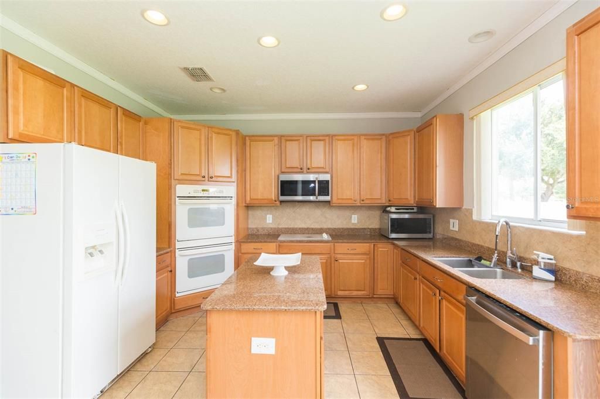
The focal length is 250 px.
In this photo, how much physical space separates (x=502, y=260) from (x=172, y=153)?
3.46 metres

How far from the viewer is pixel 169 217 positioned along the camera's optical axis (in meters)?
2.89

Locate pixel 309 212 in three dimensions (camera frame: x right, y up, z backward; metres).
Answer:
(0.14, -0.19, -3.89)

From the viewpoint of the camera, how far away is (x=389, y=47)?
2141 mm

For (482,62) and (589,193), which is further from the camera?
(482,62)

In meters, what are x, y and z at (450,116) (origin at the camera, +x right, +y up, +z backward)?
(1.63, 0.91, -2.74)

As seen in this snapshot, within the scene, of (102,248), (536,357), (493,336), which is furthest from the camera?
(102,248)

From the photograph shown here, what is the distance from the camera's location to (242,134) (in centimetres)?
376

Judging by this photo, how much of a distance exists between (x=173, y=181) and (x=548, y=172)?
3.46 metres

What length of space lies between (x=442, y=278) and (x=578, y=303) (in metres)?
0.80

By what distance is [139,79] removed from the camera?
271 cm

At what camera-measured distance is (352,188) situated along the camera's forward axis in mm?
3580

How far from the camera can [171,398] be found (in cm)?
179

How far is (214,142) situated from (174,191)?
2.56 ft

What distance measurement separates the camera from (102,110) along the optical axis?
2.36 m

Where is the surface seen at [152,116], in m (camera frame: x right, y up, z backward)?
(-2.05, 1.15, -3.50)

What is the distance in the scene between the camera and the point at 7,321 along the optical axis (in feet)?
5.08

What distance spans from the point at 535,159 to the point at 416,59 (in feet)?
4.23

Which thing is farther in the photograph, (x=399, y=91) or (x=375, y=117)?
(x=375, y=117)

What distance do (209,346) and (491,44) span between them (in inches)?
120

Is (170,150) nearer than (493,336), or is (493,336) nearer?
(493,336)

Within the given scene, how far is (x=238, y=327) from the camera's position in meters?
1.38

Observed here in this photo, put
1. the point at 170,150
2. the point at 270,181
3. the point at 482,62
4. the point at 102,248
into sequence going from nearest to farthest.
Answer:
the point at 102,248, the point at 482,62, the point at 170,150, the point at 270,181
